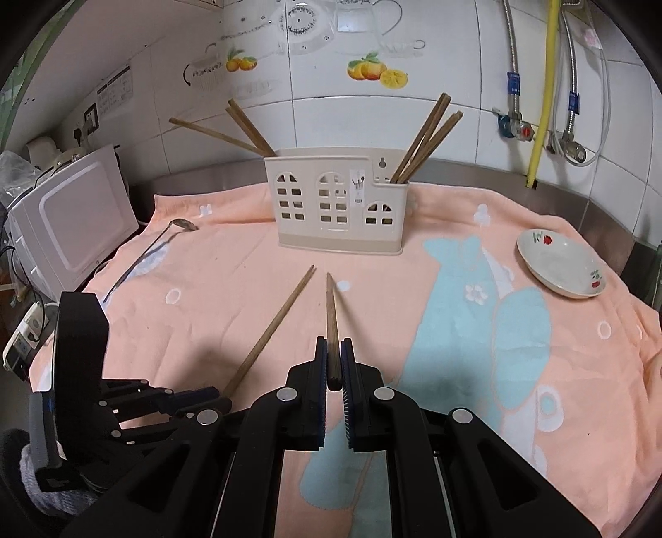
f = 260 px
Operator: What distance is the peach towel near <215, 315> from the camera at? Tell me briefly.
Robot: Looks like 284 mm.
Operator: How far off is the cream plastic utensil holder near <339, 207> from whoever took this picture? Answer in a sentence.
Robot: The depth is 328 mm.
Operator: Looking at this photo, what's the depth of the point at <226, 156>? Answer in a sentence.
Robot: Its depth is about 447 mm.
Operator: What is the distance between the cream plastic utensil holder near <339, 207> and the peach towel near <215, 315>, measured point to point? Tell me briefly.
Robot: Just about 209 mm.
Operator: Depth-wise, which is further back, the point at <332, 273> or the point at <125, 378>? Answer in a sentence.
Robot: The point at <332, 273> is the more distant one.
